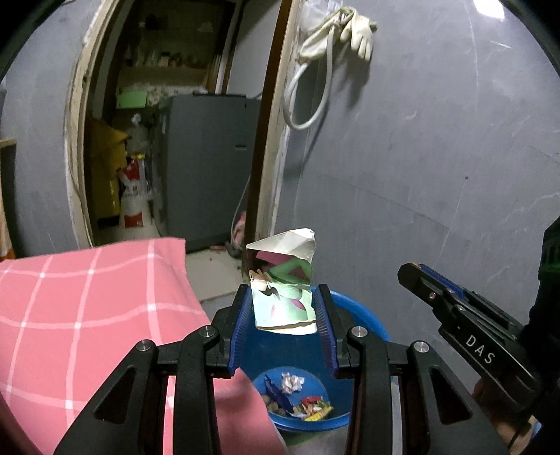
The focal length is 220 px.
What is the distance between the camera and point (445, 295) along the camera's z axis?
105mm

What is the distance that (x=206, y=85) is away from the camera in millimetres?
1442

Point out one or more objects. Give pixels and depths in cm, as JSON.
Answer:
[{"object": "torn printed paper scrap", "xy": [283, 301], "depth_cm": 12.1}]

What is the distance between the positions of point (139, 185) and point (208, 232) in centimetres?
67.5

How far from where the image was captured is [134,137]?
3.756 feet

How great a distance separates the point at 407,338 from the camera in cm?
54.7

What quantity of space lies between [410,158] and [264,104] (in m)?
0.584

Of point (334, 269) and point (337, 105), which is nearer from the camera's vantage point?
point (337, 105)

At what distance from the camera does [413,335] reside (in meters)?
0.530

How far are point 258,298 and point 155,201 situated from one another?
139.7 centimetres

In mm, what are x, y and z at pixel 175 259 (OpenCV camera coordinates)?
(-164, 36, 301)

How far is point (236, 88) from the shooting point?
4.165ft

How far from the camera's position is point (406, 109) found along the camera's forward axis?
0.451 metres

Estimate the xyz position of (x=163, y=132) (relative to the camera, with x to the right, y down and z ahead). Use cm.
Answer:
(-57.8, -50.7, 84.4)

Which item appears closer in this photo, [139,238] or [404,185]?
[404,185]

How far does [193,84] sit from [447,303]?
2.064m

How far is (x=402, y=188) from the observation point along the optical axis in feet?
1.729

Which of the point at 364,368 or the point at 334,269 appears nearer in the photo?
the point at 364,368
